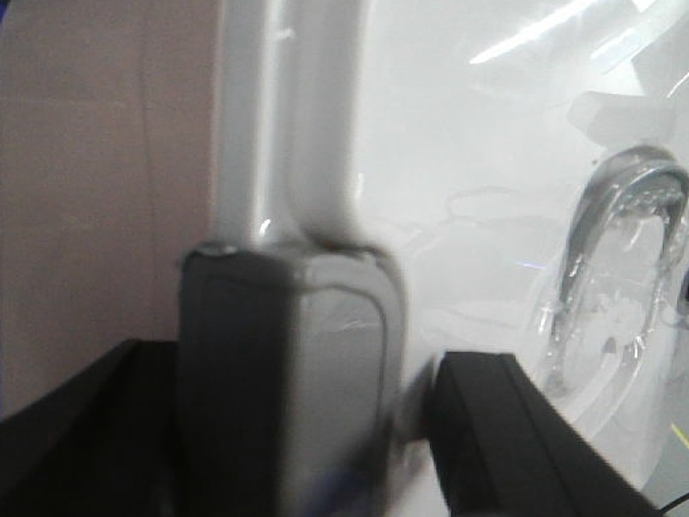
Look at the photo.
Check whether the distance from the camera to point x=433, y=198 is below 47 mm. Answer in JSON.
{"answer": false}

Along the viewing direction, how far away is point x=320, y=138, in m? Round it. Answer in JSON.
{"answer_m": 0.09}

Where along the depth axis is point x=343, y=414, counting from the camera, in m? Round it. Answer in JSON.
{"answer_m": 0.10}

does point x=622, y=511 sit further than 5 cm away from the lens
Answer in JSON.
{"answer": true}

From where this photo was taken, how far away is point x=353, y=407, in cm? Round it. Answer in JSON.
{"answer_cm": 10}

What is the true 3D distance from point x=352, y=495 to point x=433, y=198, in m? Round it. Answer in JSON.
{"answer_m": 0.05}

